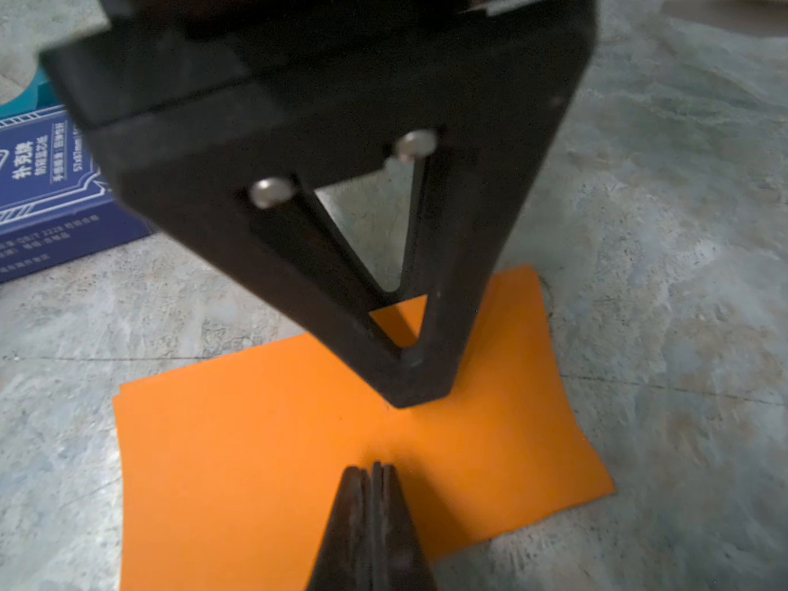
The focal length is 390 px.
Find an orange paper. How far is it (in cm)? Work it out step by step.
Position in the image: (244, 430)
Endpoints: (124, 525), (563, 394)
Span in the image = sqrt((563 - 124)^2 + (525 - 394)^2) = 458 px
Physical span ≈ 11.8 cm
Depth = focal length * physical span / span in the image = 390 * 11.8 / 458 = 10.0 cm
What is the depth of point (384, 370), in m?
0.09
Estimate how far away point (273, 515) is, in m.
0.09
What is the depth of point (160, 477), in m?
0.10
